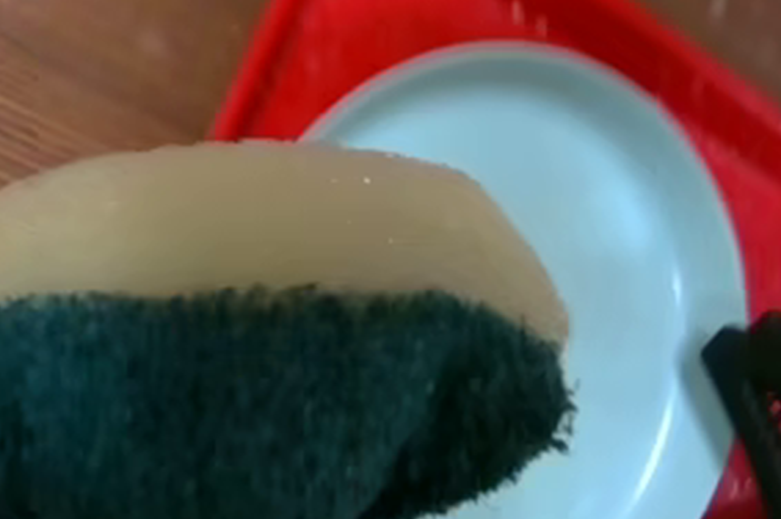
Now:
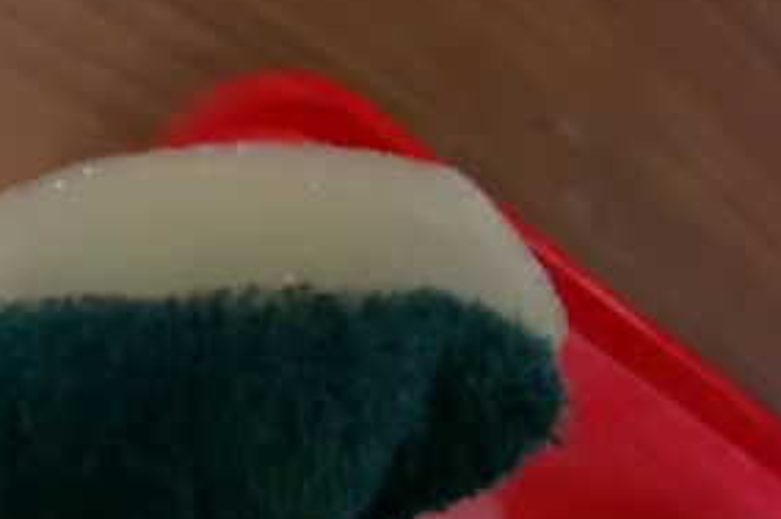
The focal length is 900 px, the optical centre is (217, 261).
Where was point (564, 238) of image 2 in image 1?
[715, 52]
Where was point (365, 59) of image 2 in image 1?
out of view
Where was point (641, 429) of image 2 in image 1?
out of view
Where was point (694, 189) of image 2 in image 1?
out of view
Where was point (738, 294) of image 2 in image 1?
out of view
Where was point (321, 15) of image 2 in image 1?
out of view
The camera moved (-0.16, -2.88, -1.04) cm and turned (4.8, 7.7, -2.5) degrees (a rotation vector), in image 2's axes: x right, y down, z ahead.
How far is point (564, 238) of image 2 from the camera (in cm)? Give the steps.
In image 1: (715, 52)
Lens distortion: small
With the camera's turn undone = (715, 52) rotated by (-4.8, -7.7, 2.5) degrees = (568, 158)
Disparity in y = 158 − 238 = -80 px
Pixels from centre = 158 − 261 = -103 px
Depth = (focal length × move down − pixels from centre × move ahead) / disparity = (900 × (-2.88) − (-103) × (-1.04)) / (-80) = (-2592 − 107.12) / (-80) = -2699.12 / (-80) = 33.7 cm
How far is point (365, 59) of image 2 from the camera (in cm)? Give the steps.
In image 1: out of view, so can't triangulate
Estimated depth ≈ 29.3 cm
